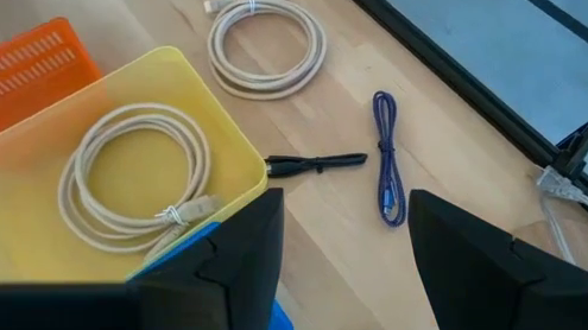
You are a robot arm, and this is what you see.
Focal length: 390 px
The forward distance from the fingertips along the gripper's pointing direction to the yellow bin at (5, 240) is 21.8 centimetres.
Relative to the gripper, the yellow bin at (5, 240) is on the left.
